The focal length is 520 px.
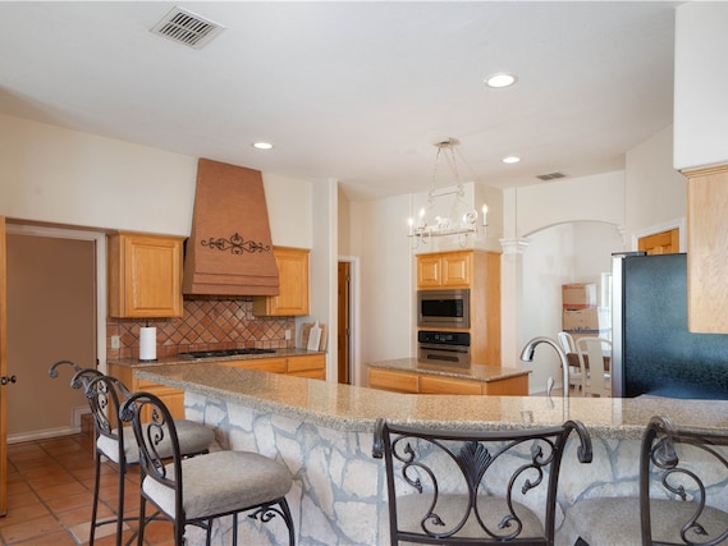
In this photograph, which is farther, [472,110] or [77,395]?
[77,395]

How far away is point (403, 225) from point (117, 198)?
342cm

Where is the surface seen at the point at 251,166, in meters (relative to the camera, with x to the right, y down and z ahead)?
(-1.14, -1.08, 5.31)

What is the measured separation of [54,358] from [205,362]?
1929 millimetres

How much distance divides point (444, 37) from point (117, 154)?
10.2ft

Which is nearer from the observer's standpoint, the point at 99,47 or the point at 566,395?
the point at 566,395

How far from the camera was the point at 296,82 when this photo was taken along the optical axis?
323 cm

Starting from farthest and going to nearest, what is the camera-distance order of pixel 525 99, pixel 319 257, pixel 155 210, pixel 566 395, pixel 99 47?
pixel 319 257 > pixel 155 210 > pixel 525 99 > pixel 99 47 > pixel 566 395

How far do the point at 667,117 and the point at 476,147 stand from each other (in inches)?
57.3

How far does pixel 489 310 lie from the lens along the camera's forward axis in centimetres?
611

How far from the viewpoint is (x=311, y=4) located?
2376mm

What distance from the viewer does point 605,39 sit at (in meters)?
2.69

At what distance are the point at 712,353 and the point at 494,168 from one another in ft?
10.1

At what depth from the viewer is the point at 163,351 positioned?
4.95m

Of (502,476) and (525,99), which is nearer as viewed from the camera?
(502,476)

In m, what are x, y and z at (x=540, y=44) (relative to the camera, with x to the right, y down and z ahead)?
(0.93, -1.21, 2.75)

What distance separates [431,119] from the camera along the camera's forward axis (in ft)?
12.8

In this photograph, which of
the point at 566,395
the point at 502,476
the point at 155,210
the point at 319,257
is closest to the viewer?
the point at 502,476

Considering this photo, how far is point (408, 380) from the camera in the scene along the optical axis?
436 centimetres

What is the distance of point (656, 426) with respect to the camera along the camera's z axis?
1299 millimetres

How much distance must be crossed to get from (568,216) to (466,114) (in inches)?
101

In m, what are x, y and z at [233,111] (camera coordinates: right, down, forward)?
(-0.94, -1.16, 3.75)

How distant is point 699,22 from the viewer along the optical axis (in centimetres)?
222
